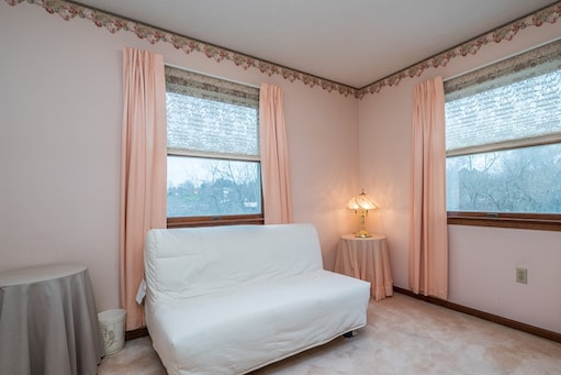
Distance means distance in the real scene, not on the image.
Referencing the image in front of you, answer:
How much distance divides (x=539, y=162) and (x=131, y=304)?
11.2ft

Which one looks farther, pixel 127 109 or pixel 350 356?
pixel 127 109

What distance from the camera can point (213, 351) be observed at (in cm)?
159

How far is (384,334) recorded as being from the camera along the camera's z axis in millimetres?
2252

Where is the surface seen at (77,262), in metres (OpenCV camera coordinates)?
(-1.48, 0.55, 2.21)

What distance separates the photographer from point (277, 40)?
2.70m

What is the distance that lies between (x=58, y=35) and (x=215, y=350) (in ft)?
7.94

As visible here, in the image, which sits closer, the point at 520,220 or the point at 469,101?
the point at 520,220

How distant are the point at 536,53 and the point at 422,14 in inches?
37.3

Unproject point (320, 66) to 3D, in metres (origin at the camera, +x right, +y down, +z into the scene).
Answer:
(0.45, -1.32, 3.19)

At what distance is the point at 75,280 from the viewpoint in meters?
1.86

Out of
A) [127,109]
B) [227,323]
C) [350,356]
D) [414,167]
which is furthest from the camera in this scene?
[414,167]

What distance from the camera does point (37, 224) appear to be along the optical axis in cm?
211

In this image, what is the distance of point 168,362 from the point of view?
1593 mm

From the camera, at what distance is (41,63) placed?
2171mm

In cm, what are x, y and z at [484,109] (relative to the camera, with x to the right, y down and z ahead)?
(184, -70, 251)

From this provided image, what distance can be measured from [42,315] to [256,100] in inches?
92.9

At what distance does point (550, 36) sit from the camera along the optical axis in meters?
2.10

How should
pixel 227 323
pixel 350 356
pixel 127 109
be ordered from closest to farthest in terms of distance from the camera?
pixel 227 323
pixel 350 356
pixel 127 109

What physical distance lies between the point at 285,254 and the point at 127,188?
1384 mm

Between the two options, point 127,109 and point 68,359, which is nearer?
point 68,359

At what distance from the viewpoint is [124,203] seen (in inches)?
92.2

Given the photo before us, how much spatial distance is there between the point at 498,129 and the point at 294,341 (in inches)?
95.0
